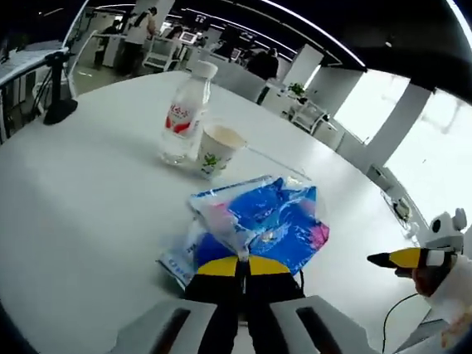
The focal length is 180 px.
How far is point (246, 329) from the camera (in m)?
0.14
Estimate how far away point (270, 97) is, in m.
2.86
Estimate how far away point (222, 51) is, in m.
2.32
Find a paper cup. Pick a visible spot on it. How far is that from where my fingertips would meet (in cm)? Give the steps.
Where the fingertips would meet: pixel (240, 246), depth ≈ 12.4 cm
Paper cup: pixel (220, 143), depth ≈ 25.3 cm
Ahead = object depth - fingertip depth = 25.3 - 12.4 = 12.9 cm
Right of the fingertips ≈ -3.2 cm
Down from the fingertips ≈ -10.2 cm
Straight-line distance = sqrt(ahead^2 + right^2 + down^2) = sqrt(12.9^2 + (-3.2)^2 + (-10.2)^2) = 16.8 cm
